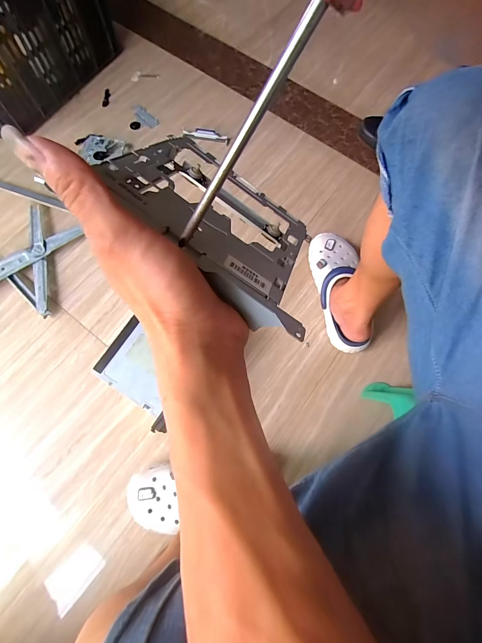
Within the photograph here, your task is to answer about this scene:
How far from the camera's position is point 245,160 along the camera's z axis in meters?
0.849

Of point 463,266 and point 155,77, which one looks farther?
point 155,77

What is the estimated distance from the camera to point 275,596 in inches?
5.21

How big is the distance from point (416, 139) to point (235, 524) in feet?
1.148

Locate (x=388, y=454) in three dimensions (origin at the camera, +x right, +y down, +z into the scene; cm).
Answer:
(13.1, 11.7, 28.0)

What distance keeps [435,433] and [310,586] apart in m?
0.212

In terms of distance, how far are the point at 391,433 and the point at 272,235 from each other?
0.706ft

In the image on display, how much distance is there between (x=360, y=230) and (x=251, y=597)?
809 mm

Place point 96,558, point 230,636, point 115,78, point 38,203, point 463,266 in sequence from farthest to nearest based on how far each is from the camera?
1. point 115,78
2. point 38,203
3. point 96,558
4. point 463,266
5. point 230,636

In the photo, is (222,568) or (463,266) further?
(463,266)

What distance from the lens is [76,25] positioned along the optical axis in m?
0.778

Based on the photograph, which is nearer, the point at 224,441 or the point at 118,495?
the point at 224,441

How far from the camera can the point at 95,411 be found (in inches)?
25.77

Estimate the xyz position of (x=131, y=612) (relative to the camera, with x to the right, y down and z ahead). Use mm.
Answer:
(-60, 158, 175)

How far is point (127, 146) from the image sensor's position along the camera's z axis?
83.6cm

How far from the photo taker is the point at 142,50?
0.929 metres

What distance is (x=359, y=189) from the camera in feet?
2.693

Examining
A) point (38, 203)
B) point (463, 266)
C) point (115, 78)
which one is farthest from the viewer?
point (115, 78)

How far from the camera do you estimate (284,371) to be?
69.5 centimetres

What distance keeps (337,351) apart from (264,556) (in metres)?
0.607

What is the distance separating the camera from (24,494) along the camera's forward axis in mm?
639

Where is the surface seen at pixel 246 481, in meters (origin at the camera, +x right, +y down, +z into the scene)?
(0.003, 0.075, 0.149)

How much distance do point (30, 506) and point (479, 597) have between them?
0.736m
